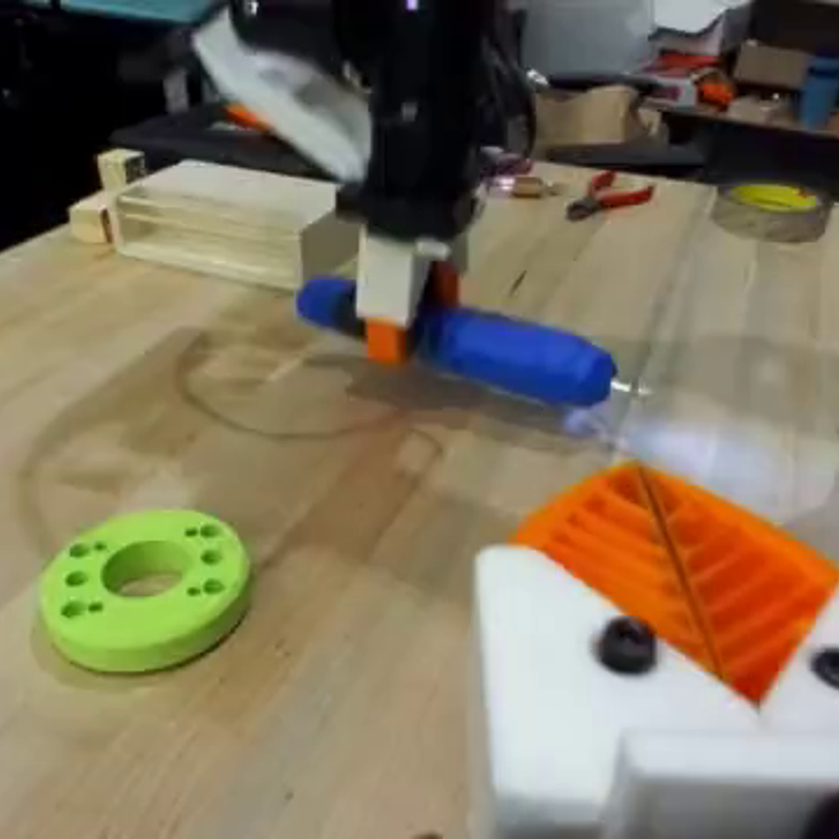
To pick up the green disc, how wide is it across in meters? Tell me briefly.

Approximately 0.087m.

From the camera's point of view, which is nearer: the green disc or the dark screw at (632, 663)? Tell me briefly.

Looks like the dark screw.

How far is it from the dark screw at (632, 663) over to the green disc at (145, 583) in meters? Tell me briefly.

Roughly 0.318m in a straight line.

